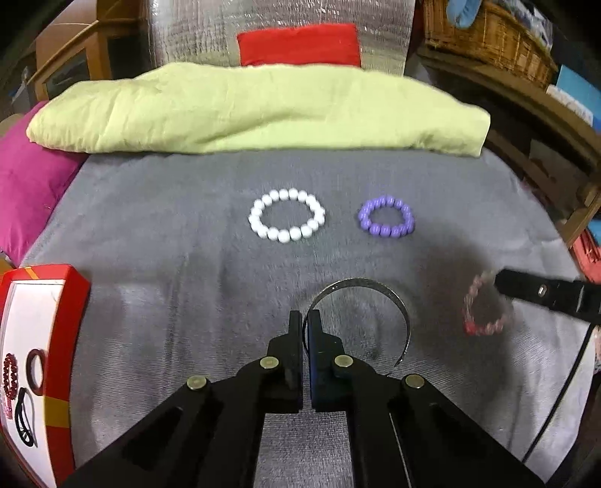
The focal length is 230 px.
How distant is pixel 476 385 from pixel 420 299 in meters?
0.08

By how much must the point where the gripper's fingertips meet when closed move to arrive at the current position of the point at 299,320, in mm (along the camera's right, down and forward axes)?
(0, -4, -19)

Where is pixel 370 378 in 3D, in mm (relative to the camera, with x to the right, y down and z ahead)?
(24, 41, 69)

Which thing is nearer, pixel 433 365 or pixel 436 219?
pixel 433 365

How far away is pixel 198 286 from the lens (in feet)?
0.53

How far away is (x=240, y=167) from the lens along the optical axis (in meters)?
0.26

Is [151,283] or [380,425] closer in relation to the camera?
[380,425]

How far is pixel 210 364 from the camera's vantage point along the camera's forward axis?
0.415 ft

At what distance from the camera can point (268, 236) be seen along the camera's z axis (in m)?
0.18

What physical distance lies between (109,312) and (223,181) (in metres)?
0.18

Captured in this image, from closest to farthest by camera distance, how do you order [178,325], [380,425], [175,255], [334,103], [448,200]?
[380,425] → [178,325] → [175,255] → [448,200] → [334,103]

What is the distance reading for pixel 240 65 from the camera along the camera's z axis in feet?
1.88

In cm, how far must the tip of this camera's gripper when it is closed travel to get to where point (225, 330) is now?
5.2

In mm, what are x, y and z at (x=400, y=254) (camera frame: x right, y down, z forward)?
(83, -3, 179)

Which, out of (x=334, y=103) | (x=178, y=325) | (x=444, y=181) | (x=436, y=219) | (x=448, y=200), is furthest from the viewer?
(x=334, y=103)

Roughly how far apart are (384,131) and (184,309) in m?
0.34

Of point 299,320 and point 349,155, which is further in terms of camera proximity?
point 349,155

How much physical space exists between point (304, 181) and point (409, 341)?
184 millimetres

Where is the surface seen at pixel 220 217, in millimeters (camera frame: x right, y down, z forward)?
(-74, -37, 203)

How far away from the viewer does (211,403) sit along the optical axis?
6.1 cm

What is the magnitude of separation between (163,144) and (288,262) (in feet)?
0.86

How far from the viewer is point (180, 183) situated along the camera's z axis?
239mm

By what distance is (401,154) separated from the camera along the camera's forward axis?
296 millimetres

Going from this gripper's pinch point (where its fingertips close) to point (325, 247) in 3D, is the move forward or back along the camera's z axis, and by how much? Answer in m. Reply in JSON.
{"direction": "forward", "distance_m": 0.052}

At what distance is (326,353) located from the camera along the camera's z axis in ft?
0.28

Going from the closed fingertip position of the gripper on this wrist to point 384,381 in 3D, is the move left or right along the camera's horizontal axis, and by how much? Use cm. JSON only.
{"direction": "right", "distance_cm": 3.0}

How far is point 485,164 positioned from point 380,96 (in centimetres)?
26.2
